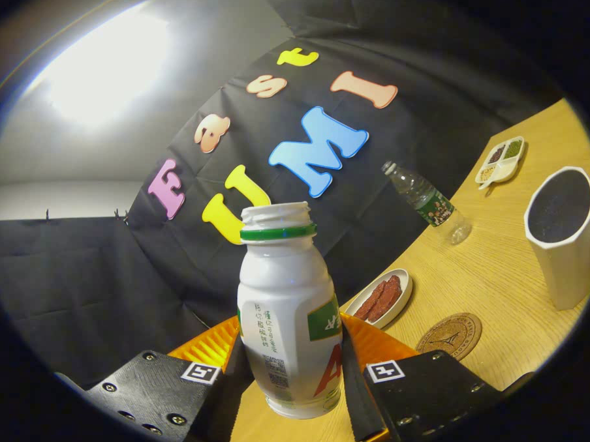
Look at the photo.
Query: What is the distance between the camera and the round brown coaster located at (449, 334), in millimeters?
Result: 143 millimeters
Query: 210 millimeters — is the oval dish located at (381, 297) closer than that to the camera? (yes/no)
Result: no
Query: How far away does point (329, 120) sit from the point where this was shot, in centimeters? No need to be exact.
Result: 77 centimeters
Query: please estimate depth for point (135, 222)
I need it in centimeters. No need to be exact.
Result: 112 centimeters
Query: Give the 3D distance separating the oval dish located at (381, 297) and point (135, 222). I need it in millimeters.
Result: 1438 millimeters
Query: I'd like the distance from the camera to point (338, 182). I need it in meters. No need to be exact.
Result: 0.76 meters
